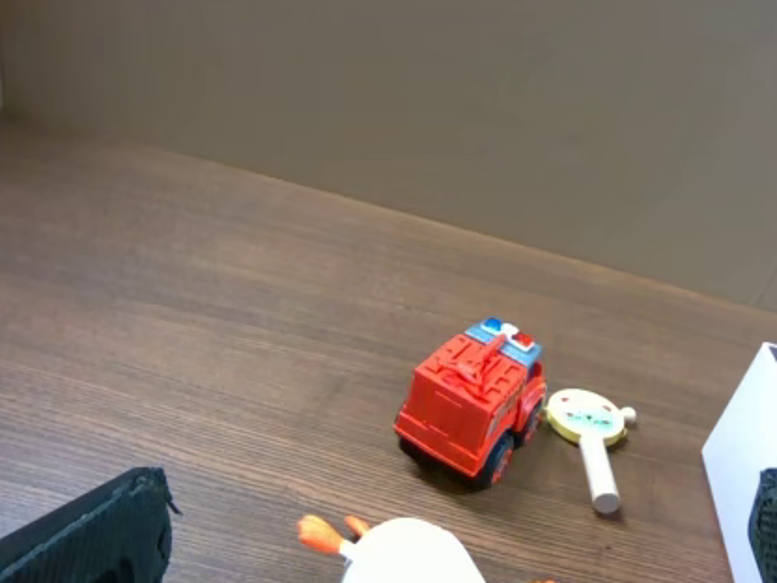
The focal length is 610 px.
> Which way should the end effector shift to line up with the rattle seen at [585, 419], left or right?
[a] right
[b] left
[a] right
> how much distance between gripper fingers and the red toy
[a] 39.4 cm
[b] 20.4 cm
[b] 20.4 cm
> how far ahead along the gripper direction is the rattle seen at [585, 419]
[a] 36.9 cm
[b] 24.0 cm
[b] 24.0 cm
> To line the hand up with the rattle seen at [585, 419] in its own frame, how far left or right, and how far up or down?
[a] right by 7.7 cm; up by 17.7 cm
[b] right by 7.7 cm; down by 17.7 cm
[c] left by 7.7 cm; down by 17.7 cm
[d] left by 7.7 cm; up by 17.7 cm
[b] right by 7.7 cm; down by 17.7 cm
